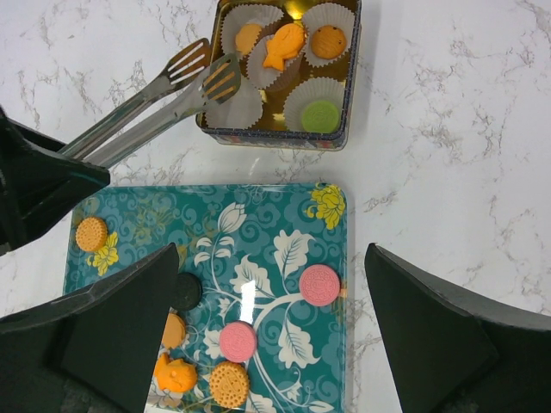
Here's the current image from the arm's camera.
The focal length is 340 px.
### A curtain is lowered over the photo from its top edge. Which of the green cookie at (320, 118) or the white paper cup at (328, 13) gets covered first?
The white paper cup.

### With y measured downward from the top of the image, whose center has the higher y number, the green cookie at (320, 118) or the white paper cup?
The green cookie.

### In the camera's view, should the gripper head left or right to get from the orange cookie at (92, 228) to the white paper cup?
Right.

### To widen the gap between the white paper cup and the orange cookie at (92, 228) by nudging only the orange cookie at (92, 228), which side of the orange cookie at (92, 228) do you touch, right or left, in the camera's view?
Right.

### With a left-right mirroring error, which side of the gripper would the green cookie at (320, 118) show up on in the camera image, left or right?
Left.

